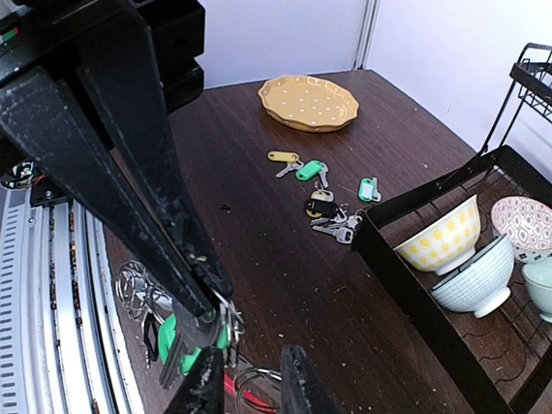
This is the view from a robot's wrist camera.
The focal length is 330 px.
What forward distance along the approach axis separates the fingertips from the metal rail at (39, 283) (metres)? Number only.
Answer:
0.191
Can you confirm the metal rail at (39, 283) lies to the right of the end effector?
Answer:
nope
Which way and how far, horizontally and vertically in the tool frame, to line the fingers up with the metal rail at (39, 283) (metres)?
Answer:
left 0.249; down 0.152
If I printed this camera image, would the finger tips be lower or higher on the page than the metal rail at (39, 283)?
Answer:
lower
